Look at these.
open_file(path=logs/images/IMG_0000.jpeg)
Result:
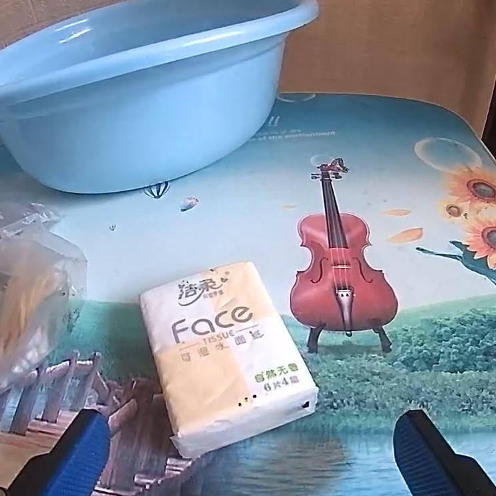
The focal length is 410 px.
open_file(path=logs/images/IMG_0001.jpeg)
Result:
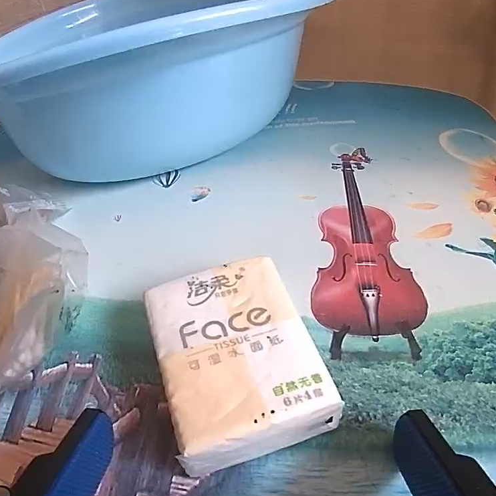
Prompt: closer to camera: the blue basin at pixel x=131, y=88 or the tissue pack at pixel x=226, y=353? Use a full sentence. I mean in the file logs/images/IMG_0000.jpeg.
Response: Between the blue basin at pixel x=131, y=88 and the tissue pack at pixel x=226, y=353, the lens is nearest to the tissue pack.

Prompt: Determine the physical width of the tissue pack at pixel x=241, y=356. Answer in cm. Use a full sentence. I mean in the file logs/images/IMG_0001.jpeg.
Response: To fit around the tissue pack at pixel x=241, y=356, the fingers should spread 4.5 cm.

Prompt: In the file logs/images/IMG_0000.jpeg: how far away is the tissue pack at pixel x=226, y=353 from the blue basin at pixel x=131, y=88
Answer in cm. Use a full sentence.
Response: As the crow flies, the blue basin at pixel x=131, y=88 to the tissue pack at pixel x=226, y=353 is 12.8 cm.

